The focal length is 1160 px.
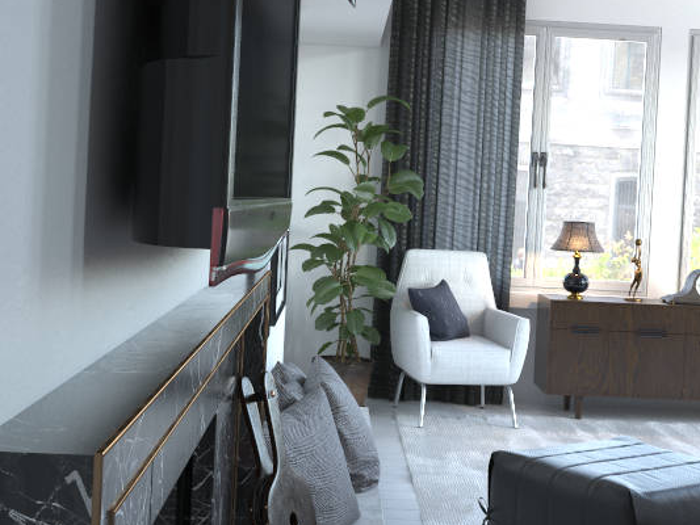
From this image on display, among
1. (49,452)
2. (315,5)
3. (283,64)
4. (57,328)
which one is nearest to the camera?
(49,452)

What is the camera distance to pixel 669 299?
5935 mm

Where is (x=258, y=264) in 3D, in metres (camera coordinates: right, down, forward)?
(-0.11, 0.00, 1.41)

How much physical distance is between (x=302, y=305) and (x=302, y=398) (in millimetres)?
2963

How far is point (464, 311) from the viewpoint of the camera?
6.04m

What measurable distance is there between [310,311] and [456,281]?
0.84 m

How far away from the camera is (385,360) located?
20.5 feet

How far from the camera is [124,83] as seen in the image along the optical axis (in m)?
1.11

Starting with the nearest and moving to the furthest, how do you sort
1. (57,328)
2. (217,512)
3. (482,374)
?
(57,328) < (217,512) < (482,374)

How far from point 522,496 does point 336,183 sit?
3.30 meters

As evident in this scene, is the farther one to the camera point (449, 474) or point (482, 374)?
point (482, 374)

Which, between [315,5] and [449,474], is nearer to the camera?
[449,474]

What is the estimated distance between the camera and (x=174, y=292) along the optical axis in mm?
1541

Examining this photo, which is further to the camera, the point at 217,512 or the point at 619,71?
the point at 619,71

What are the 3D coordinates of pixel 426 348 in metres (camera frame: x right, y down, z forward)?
(0.36, 0.40, 5.50)

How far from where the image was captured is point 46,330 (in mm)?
867

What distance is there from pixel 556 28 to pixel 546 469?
362 centimetres

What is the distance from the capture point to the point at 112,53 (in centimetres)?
105

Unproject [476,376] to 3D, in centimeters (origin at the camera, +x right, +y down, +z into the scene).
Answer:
(60, 54, 555)

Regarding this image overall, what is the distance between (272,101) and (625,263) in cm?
512

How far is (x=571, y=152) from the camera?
6.32 meters

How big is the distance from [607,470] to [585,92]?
3.55m

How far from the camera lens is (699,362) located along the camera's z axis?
587 cm
